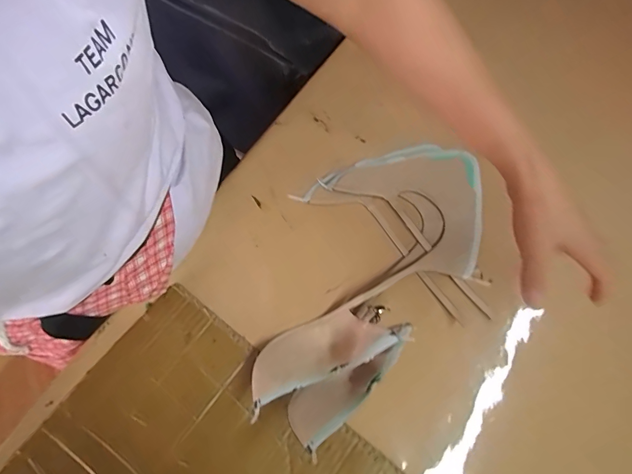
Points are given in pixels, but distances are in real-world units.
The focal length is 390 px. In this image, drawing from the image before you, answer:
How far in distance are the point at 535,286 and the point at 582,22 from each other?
0.811 meters

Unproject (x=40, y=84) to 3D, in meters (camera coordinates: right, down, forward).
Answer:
(-0.125, -0.070, 0.171)

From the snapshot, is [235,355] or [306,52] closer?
[235,355]

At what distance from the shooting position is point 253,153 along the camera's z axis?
0.545 m

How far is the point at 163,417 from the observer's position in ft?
1.392

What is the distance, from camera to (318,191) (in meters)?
0.518

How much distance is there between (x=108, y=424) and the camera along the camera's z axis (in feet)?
1.375

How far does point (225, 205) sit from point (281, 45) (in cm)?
30.2

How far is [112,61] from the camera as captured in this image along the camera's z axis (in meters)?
0.193

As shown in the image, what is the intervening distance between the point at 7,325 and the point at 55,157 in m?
0.286

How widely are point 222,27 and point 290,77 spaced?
0.462 feet

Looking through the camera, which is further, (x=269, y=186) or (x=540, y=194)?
(x=269, y=186)

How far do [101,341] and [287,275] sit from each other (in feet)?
0.779

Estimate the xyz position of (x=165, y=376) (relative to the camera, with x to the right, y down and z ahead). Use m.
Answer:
(-0.173, 0.160, 0.438)

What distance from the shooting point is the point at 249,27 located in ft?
2.057

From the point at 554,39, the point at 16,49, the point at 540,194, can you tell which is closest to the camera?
the point at 16,49

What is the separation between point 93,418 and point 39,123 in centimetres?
36.8

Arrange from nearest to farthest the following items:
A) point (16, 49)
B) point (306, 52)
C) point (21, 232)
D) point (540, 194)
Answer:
point (16, 49), point (21, 232), point (540, 194), point (306, 52)

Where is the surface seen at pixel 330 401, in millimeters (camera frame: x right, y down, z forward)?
(14, 168, 399)

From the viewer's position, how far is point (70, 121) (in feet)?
0.626

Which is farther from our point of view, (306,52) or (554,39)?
(554,39)

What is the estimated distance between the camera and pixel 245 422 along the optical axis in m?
0.427

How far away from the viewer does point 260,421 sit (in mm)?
427
